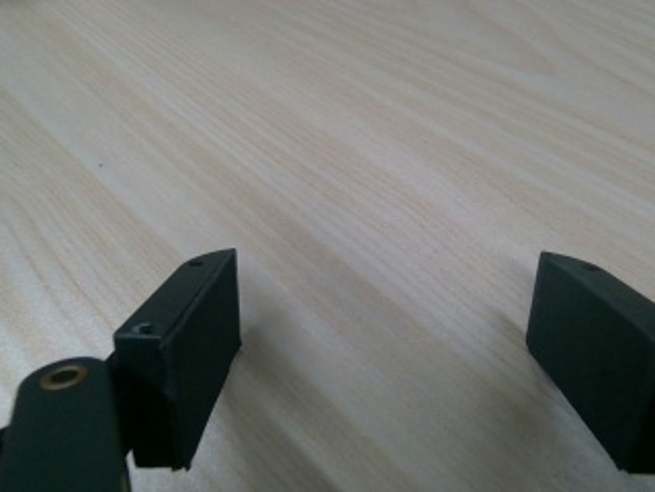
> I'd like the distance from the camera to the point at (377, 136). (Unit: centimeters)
The distance from the camera to the point at (377, 136) comes out to 13.8 centimetres.
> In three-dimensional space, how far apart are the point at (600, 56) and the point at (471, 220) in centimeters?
distance from the point at (600, 56) to the point at (471, 220) is roughly 9.0 centimetres
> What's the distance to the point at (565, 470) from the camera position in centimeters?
The camera sees the point at (565, 470) at a depth of 9.0 centimetres.
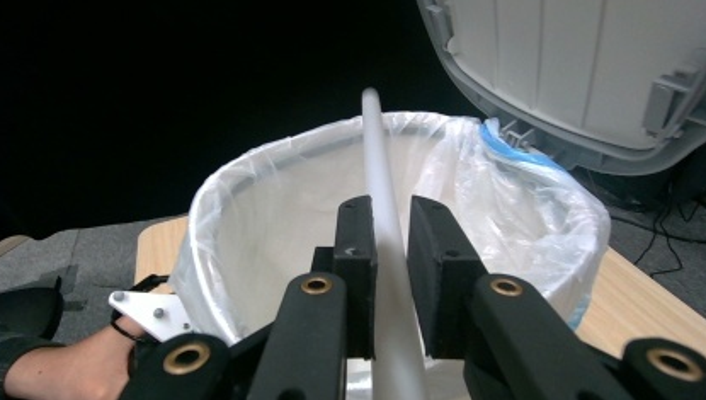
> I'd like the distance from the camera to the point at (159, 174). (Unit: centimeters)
The distance from the camera to the point at (159, 174) comes out to 123.6 centimetres.
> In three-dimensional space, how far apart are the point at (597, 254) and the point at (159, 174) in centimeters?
distance from the point at (597, 254) to the point at (159, 174) is roughly 131.3 centimetres
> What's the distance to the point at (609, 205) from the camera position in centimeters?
The camera sees the point at (609, 205) at a depth of 154.4 centimetres.
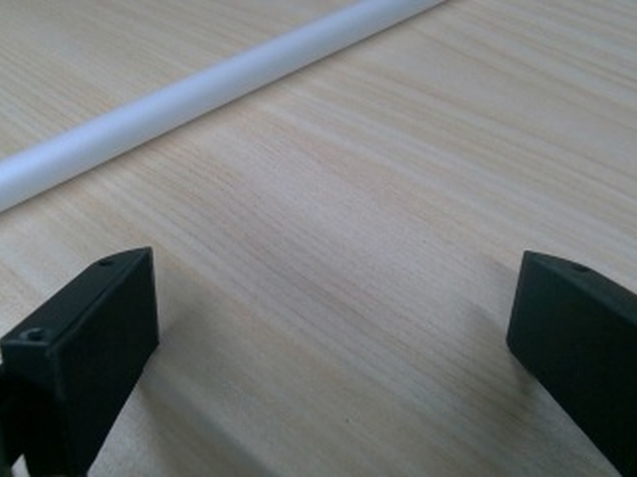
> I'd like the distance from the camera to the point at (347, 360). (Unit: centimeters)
The distance from the camera to the point at (347, 360) comes out to 9.9 centimetres.
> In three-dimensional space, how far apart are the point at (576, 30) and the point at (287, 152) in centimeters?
distance from the point at (576, 30) to the point at (287, 152) is roughly 11.9 centimetres
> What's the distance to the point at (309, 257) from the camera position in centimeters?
The camera sees the point at (309, 257) at a depth of 11.1 centimetres.
